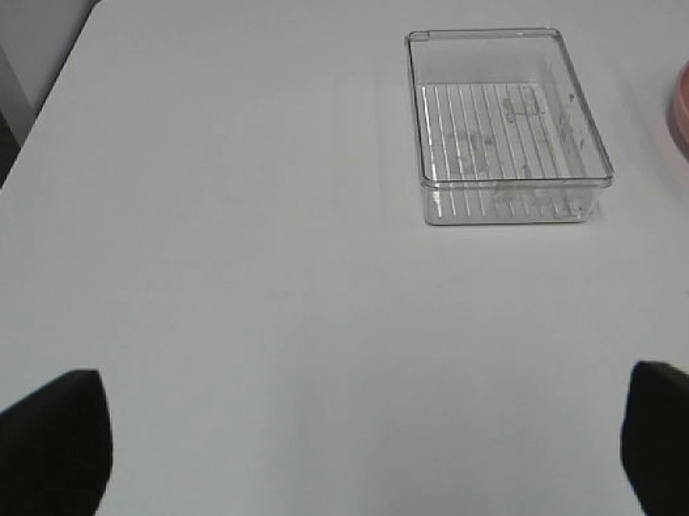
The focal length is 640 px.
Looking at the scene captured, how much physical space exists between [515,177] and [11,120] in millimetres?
443

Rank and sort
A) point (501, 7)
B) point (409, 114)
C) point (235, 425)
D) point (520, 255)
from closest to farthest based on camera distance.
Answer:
point (235, 425) < point (520, 255) < point (409, 114) < point (501, 7)

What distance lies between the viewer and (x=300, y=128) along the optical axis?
55.2cm

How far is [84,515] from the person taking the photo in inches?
4.46

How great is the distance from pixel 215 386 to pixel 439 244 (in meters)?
0.185

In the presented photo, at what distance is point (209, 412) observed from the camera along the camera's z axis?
1.278 ft

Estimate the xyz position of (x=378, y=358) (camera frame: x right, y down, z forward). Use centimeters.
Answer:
(2.2, 6.4, 40.9)

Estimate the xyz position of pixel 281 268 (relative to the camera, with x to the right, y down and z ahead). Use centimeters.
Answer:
(-4.4, 0.7, 45.6)

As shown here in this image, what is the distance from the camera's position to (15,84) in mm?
558

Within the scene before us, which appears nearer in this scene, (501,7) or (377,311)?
(377,311)

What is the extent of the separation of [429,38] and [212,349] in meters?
0.325

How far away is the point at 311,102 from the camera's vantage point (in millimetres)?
574

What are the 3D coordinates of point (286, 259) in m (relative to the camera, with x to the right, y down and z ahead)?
(-0.041, 0.001, 0.462)

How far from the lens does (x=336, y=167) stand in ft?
1.707

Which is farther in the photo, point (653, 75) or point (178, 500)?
point (653, 75)

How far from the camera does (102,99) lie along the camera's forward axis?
581 millimetres

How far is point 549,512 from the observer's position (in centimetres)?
34.7

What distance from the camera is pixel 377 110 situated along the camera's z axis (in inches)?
22.27

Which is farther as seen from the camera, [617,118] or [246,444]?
[617,118]

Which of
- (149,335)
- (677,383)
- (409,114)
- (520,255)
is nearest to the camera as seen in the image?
(677,383)

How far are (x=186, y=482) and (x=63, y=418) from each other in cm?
28.0

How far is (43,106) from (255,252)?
264 millimetres

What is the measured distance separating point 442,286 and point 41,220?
301 millimetres
